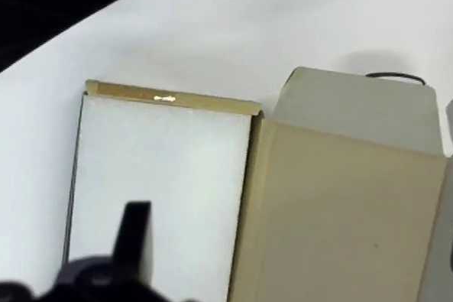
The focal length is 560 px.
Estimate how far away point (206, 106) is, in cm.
39.6
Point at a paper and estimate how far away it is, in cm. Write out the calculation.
Location: (169, 180)
Edges: (73, 192), (236, 215)
Size in pixels = √((236 - 73)² + (215 - 192)²) = 165 px
Actual size ≈ 11.6 cm
Distance from the camera = focal length × actual size / size in pixels = 560 × 11.6 / 165 = 39.4 cm
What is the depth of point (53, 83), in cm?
40.2
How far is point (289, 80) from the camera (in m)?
0.411
